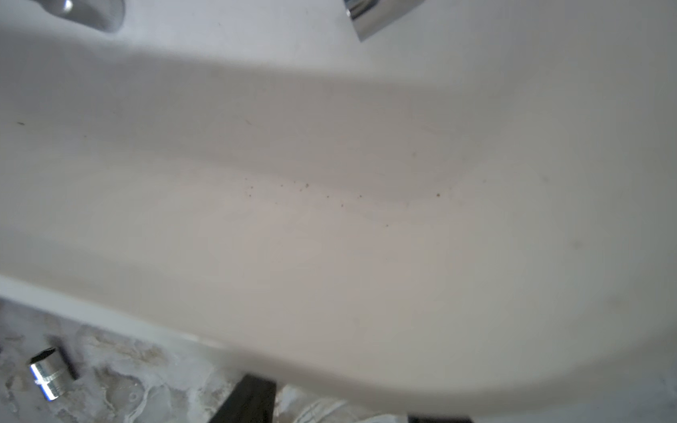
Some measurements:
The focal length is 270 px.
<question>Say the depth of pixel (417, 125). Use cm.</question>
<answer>9.1</answer>
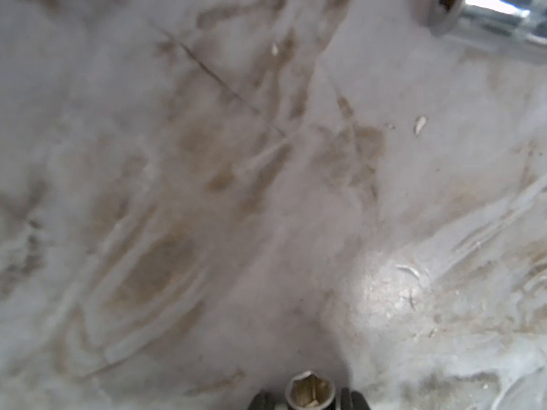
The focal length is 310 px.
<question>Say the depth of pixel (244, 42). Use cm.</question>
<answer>6.7</answer>
